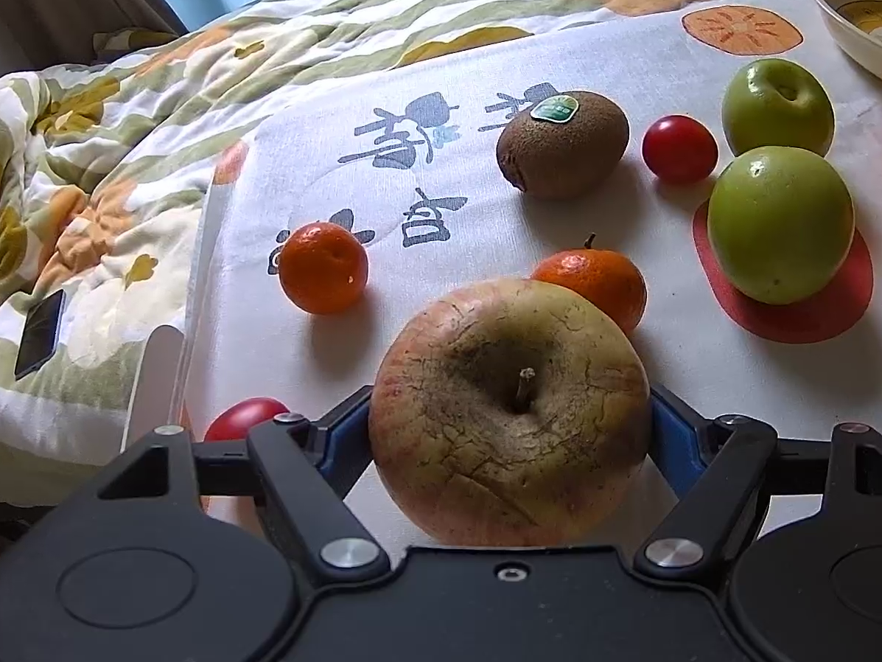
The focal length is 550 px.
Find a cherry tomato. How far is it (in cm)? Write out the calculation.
Location: (679, 150)
Endpoints: (653, 123), (706, 176)
Span in pixels = sqrt((706 - 653)^2 + (176 - 123)^2) = 75 px
Physical span ≈ 3.2 cm
Depth = focal length * physical span / span in pixels = 550 * 3.2 / 75 = 23.5 cm
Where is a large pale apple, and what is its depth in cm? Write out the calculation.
Location: (511, 416)
Endpoints: (370, 412), (650, 412)
Span in pixels = 650 - 370 = 280 px
Physical span ≈ 6.2 cm
Depth = focal length * physical span / span in pixels = 550 * 6.2 / 280 = 12.2 cm
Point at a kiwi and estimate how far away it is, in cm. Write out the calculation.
Location: (548, 159)
Endpoints: (542, 102), (587, 191)
Span in pixels = sqrt((587 - 542)^2 + (191 - 102)^2) = 100 px
Physical span ≈ 4.2 cm
Depth = focal length * physical span / span in pixels = 550 * 4.2 / 100 = 23.1 cm
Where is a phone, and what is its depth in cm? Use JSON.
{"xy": [40, 332], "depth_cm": 50.8}
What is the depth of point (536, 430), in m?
0.110
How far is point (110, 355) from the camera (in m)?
0.456
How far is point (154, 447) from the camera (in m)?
0.080
